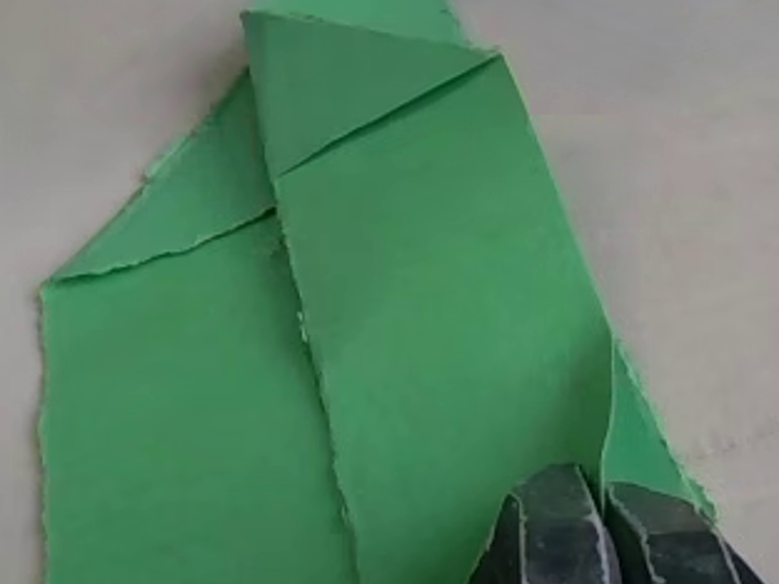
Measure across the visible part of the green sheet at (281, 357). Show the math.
Real span ≈ 7.4 cm
Edge pixels: (46, 465), (568, 227)
Apparent span = √((568 − 46)² + (465 − 227)²) = 574 px
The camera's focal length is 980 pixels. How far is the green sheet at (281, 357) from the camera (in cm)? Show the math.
Distance from the camera = focal length × real span / apparent span = 980 × 7.4 / 574 = 12.6 cm
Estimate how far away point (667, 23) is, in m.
0.142
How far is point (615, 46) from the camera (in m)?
0.141
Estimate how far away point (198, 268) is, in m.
0.138
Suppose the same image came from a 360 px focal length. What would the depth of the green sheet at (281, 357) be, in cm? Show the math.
Distance from the camera = focal length × real span / apparent span = 360 × 7.4 / 574 = 4.6 cm
